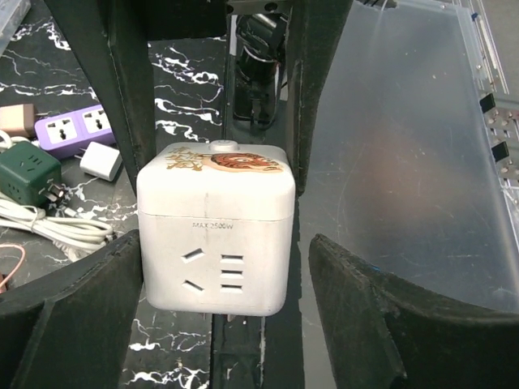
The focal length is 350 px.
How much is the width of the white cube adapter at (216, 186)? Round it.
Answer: ~5 centimeters
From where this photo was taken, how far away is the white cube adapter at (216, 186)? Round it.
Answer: ~12 centimeters
